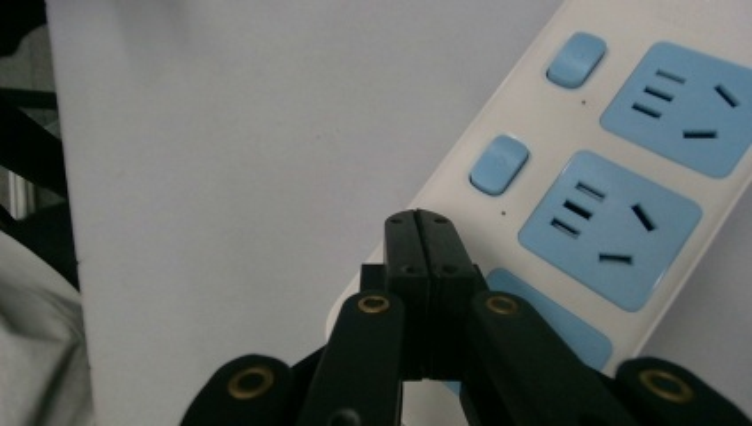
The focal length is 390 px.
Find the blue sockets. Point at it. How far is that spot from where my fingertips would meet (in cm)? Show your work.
Where the fingertips would meet: at (405, 235), depth ≈ 11.2 cm
Blue sockets: at (609, 229), depth ≈ 10.1 cm
Forward = object depth - fingertip depth = 10.1 - 11.2 = -1.1 cm
Right of the fingertips ≈ 5.3 cm
Down from the fingertips ≈ -0.2 cm
Total distance = √(forward² + right² + down²) = √((-1.1)² + 5.3² + (-0.2)²) = 5.4 cm
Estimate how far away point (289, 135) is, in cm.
17.5
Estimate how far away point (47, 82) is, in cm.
138.5
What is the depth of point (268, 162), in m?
0.174
